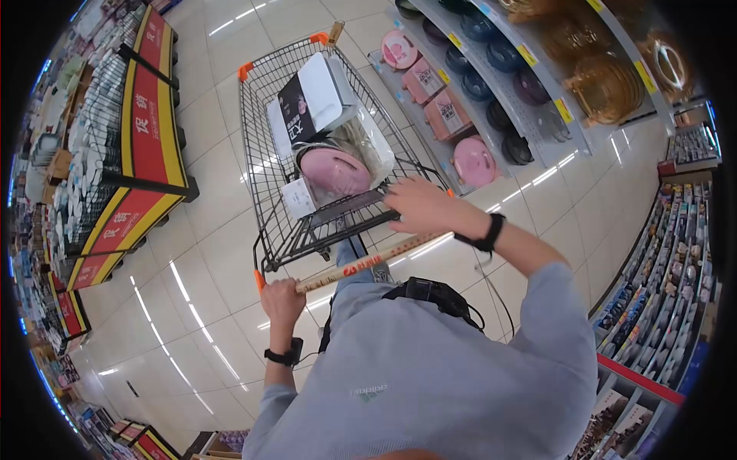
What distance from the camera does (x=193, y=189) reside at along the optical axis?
4.572ft

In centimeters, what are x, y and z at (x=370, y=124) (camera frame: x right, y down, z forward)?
(0.6, -34.4, 76.4)

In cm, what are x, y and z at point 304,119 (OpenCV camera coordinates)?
(-24.1, -39.4, 80.9)

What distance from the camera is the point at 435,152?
1437 millimetres

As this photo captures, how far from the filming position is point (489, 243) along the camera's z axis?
1.083 feet

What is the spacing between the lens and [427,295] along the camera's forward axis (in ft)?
1.566

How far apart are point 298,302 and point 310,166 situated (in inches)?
23.72

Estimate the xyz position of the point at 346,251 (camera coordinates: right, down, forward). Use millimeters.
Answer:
(-98, 126, 1046)

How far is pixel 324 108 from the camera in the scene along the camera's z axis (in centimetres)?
72.1

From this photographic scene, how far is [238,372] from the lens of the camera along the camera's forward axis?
8104 mm

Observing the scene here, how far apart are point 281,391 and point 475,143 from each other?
1.366 metres

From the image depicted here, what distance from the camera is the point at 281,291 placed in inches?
17.93

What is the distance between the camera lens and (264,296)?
1.519ft

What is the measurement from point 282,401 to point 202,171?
174.1 centimetres

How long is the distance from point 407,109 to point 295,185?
0.967 metres

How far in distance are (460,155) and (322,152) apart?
865 millimetres

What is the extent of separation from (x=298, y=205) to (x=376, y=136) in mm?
402

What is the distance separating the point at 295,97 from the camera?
80.1 cm
